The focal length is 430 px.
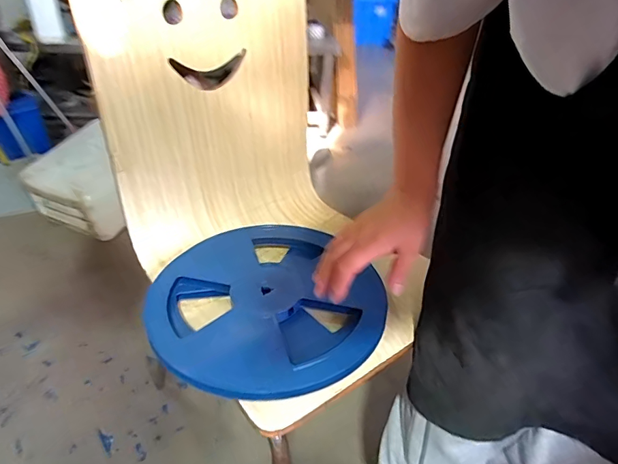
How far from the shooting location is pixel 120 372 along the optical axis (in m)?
0.95

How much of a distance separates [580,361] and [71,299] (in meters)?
1.12

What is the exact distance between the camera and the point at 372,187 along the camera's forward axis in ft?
5.83

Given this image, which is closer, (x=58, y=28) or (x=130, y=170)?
(x=130, y=170)

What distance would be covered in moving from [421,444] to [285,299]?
11.02 inches

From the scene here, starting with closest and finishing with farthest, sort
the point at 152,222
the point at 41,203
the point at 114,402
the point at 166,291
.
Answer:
the point at 166,291 → the point at 152,222 → the point at 114,402 → the point at 41,203

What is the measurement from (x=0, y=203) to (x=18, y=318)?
2.055 ft

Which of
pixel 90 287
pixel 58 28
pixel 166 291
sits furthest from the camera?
pixel 58 28

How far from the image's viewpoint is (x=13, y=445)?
2.604 feet

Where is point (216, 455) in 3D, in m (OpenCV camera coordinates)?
(-0.183, 0.439, 0.826)

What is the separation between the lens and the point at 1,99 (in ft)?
4.75

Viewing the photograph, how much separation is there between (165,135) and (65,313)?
68.6 centimetres

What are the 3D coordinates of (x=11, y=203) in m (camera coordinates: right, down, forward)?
(-1.082, -0.106, 1.472)

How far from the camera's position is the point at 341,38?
1853 millimetres

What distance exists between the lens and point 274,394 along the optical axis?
0.46 meters

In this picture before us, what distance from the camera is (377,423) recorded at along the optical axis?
2.927 ft

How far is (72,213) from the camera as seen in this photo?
4.093 ft

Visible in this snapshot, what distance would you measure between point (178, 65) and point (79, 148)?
0.84m

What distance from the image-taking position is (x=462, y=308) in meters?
0.51

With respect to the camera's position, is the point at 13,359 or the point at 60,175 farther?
the point at 60,175

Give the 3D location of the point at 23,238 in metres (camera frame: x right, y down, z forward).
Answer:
(-0.930, 0.021, 1.322)

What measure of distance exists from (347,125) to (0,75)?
4.840 ft
